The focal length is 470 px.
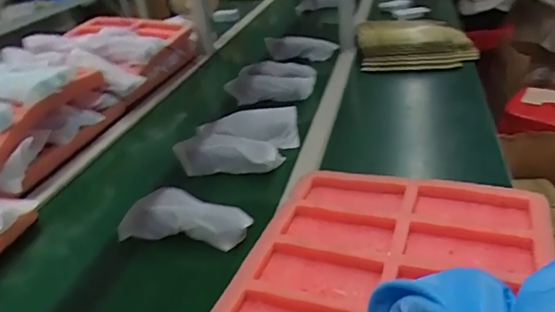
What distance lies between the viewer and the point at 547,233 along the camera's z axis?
0.617 metres

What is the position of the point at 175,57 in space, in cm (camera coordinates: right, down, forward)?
(-26.1, -25.4, 121.3)

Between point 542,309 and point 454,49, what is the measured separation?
1.059 metres

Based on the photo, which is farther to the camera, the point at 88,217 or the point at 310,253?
the point at 88,217

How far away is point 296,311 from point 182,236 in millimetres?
242

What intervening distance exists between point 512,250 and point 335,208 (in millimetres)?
220

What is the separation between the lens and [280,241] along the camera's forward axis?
1.919 feet

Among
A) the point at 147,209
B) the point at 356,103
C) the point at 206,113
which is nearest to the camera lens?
the point at 147,209

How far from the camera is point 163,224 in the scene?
2.138 feet

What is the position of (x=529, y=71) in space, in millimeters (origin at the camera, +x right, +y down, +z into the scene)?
(1143, -386, 2147)

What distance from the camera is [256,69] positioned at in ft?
3.609

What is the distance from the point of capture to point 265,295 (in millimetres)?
517

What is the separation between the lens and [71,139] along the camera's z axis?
0.921 meters

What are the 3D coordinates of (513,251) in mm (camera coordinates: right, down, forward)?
(276, 111, 554)

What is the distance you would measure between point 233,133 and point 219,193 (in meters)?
0.109

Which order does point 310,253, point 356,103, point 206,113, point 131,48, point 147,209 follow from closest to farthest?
point 310,253, point 147,209, point 131,48, point 356,103, point 206,113

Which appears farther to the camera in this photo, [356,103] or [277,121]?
[356,103]

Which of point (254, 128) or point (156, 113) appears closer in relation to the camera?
point (254, 128)

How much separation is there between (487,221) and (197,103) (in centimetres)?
93.1

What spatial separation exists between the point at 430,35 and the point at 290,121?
1.747 ft

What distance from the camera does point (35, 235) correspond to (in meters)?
0.760

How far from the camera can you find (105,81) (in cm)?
103.9

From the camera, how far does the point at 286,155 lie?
84.9cm
